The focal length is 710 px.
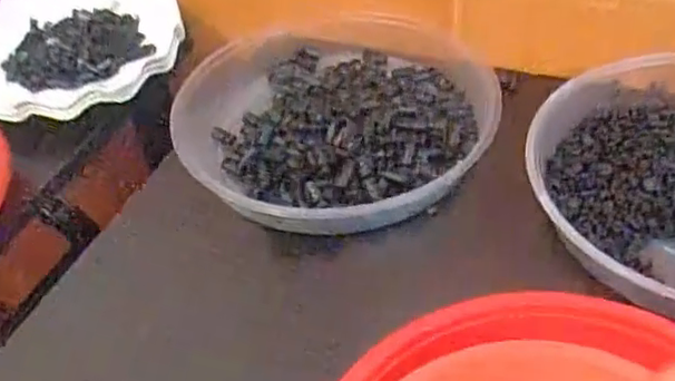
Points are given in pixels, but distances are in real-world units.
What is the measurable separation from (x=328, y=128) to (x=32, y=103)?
244 mm

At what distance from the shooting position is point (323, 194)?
1.528 feet

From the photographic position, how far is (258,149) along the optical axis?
513 millimetres

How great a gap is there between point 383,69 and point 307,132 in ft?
0.378

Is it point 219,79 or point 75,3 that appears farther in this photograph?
point 75,3

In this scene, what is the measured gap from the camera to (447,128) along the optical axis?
515mm

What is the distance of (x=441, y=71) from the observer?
1.889 ft

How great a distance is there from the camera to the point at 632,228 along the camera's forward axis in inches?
17.09

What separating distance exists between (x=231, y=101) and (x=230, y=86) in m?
0.014

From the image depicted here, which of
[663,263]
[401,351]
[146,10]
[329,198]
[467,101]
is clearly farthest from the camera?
[146,10]

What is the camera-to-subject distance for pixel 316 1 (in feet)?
2.739

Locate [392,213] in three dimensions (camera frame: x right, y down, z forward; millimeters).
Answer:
(36, 15, 466)

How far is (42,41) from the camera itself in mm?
641

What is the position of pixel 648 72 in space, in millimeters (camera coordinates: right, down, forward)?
(238, -90, 538)

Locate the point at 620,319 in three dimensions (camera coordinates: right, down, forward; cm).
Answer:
(14.9, 6.8, 36.9)

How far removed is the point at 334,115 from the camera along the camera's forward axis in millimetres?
515

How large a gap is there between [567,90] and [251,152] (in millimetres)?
228

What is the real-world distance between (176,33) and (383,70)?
0.602 feet

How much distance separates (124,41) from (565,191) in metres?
0.405

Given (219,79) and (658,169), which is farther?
(219,79)

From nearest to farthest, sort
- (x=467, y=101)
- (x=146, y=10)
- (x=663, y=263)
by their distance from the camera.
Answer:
(x=663, y=263) < (x=467, y=101) < (x=146, y=10)

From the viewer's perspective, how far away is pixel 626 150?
1.584ft

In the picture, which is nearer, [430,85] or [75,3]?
[430,85]
